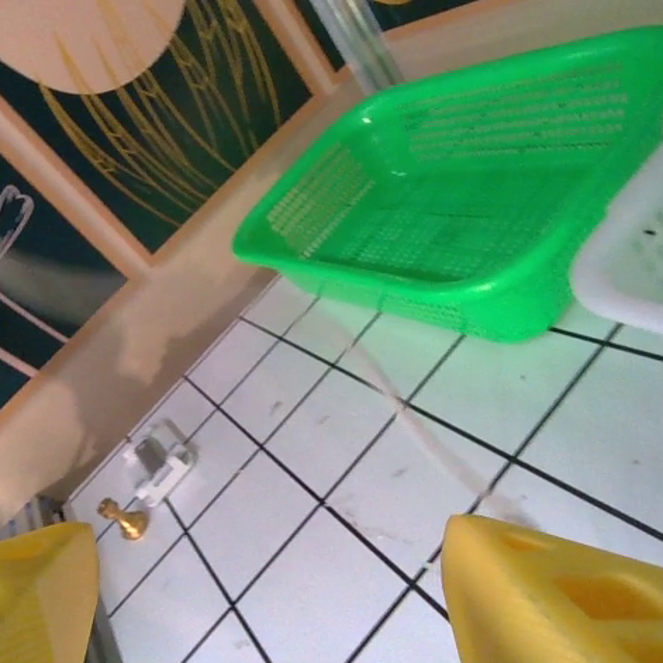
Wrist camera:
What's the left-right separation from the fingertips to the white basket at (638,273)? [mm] 194 millimetres to the right.
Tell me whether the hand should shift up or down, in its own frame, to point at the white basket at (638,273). Down.
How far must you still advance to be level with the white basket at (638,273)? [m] 0.201 metres.
